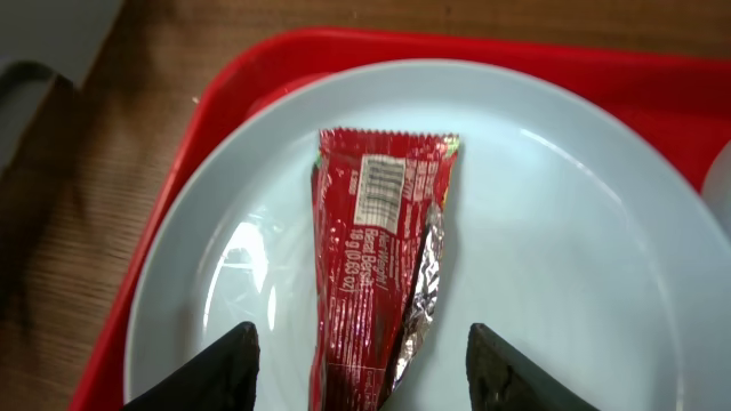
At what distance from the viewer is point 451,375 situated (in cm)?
12.8

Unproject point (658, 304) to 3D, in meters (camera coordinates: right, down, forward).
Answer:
(0.102, 0.034, 0.126)

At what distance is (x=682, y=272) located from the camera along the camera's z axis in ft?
0.40

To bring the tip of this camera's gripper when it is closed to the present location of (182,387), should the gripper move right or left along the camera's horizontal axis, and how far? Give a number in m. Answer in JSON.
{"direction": "left", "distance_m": 0.030}

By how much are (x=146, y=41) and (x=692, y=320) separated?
276 millimetres

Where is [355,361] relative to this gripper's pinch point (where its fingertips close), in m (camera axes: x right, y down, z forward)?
(-0.002, 0.017, 0.027)

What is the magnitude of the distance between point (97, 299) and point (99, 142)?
81 millimetres

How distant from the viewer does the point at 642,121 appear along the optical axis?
14.9cm

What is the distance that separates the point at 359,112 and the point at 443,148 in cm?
3.9

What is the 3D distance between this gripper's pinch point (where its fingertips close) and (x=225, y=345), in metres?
0.03

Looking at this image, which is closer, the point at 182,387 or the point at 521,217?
the point at 182,387

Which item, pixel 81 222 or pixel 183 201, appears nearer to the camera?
pixel 183 201

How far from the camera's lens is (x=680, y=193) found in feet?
0.40

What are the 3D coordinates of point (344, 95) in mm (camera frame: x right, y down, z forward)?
(-7, -46, 156)

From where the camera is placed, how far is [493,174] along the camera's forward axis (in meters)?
0.15

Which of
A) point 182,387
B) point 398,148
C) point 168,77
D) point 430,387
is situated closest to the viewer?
point 182,387

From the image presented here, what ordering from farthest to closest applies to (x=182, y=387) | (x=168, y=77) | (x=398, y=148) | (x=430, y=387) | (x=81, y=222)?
(x=168, y=77)
(x=81, y=222)
(x=398, y=148)
(x=430, y=387)
(x=182, y=387)

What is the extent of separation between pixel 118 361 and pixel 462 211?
139 mm

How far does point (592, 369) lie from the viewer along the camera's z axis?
123mm

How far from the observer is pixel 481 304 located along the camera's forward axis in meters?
0.14

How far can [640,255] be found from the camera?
132 millimetres

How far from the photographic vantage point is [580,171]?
0.457 feet

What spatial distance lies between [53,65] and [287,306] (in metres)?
0.17

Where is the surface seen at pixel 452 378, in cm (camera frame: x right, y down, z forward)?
(3.1, 6.0, 12.8)

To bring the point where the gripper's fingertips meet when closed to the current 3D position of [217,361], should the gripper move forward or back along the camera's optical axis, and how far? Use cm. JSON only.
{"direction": "back", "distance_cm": 2.4}

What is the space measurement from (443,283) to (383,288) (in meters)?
0.03

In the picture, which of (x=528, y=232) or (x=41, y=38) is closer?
(x=528, y=232)
